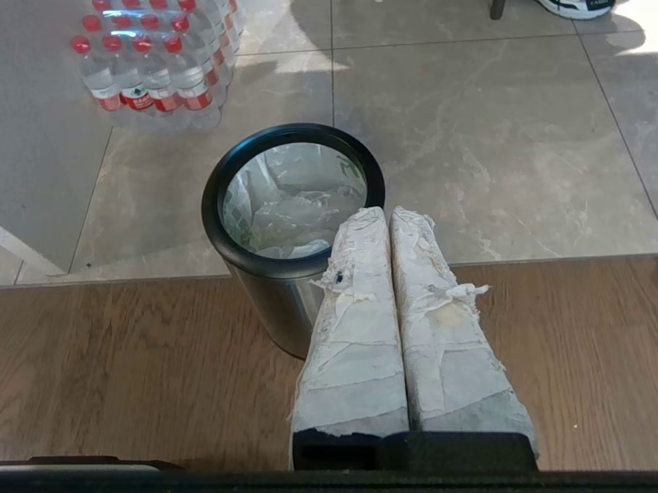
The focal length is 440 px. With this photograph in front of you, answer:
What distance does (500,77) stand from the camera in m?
1.009

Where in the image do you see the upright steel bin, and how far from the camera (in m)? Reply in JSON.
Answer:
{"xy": [272, 301], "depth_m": 0.531}

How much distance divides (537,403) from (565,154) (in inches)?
20.33

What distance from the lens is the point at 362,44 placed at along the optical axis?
1.100 m

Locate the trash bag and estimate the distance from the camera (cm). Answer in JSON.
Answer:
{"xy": [293, 206], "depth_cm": 55.9}

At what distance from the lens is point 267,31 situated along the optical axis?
116.0 cm

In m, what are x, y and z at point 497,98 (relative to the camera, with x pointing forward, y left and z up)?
(0.978, -0.379, 0.332)

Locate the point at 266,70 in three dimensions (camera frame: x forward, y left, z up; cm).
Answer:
(108.7, 15.0, 42.9)

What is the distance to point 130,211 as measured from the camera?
916 millimetres

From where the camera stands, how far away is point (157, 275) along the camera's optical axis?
84.1cm

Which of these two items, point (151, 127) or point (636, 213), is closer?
point (636, 213)

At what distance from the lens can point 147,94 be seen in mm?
931

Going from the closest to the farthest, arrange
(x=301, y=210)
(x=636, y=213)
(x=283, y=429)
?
1. (x=301, y=210)
2. (x=283, y=429)
3. (x=636, y=213)

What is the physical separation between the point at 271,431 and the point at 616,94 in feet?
3.316

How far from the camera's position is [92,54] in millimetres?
860

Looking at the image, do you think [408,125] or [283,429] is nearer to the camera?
[283,429]

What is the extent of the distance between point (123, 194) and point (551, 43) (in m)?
1.055

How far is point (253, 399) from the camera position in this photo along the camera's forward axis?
2.353 ft

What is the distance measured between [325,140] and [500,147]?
0.515m
